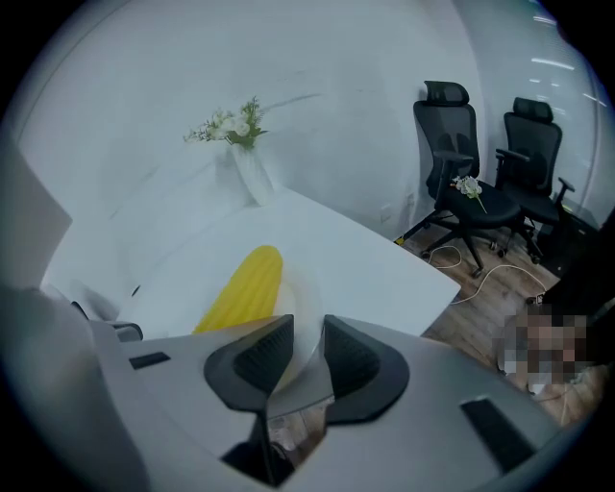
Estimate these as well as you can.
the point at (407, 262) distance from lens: 5.1 inches
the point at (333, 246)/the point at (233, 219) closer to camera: The point at (333, 246)
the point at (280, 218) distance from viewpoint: 13.2 inches
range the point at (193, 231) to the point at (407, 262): 28.3 inches
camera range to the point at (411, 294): 4.2 inches
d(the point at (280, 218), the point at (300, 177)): 13.8 inches
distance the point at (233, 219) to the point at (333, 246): 16.8 inches
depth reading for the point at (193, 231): 20.8 inches
